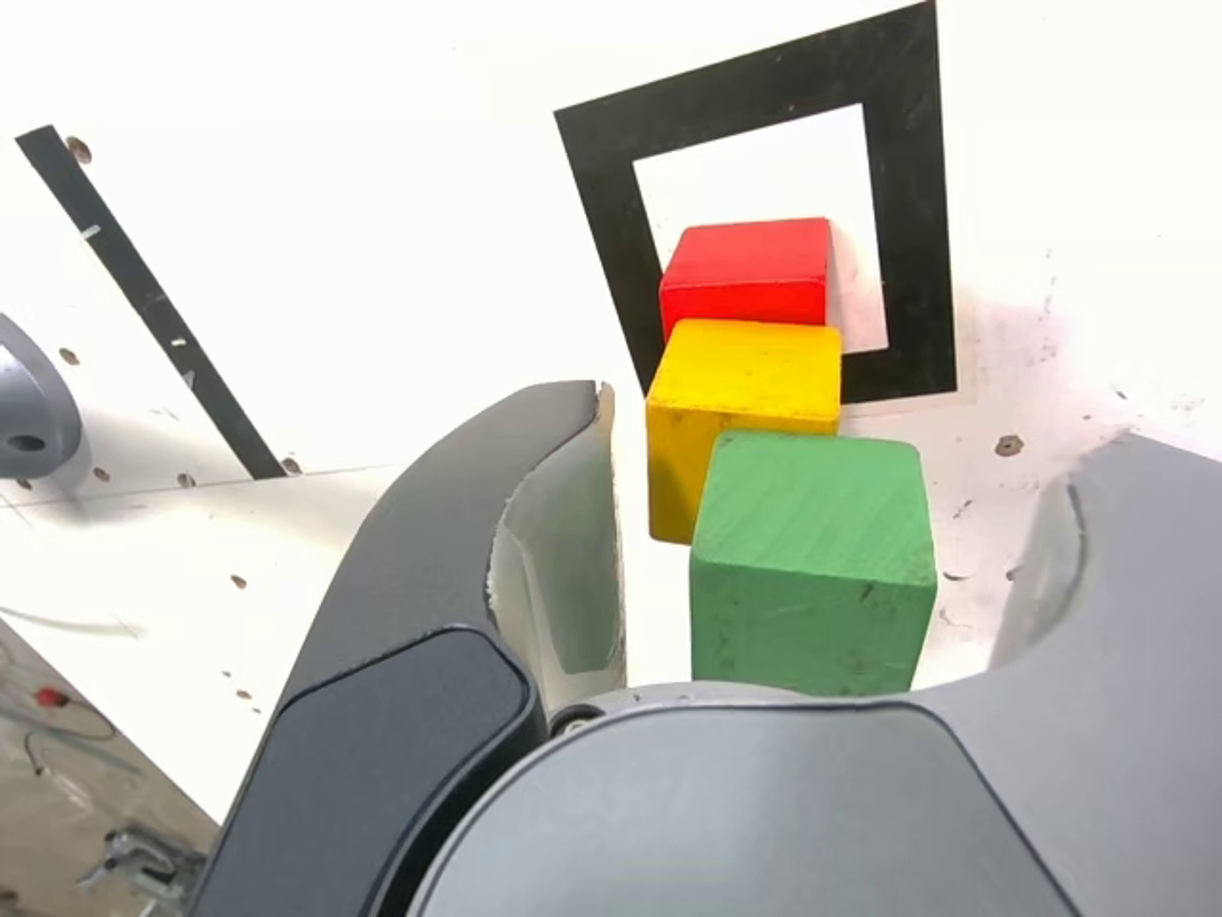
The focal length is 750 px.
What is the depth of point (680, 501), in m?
0.163
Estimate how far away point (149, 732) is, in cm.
53.7
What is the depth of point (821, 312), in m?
0.176
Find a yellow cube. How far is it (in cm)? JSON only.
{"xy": [741, 369], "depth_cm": 16.1}
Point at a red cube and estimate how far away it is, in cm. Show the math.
Pixel: (749, 276)
Opposite edges: (661, 285), (828, 268)
Span in pixels = √((828 - 661)² + (285 - 268)²) = 168 px
True span ≈ 4.0 cm
Distance = focal length × true span / span in pixels = 750 × 4.0 / 168 = 17.9 cm
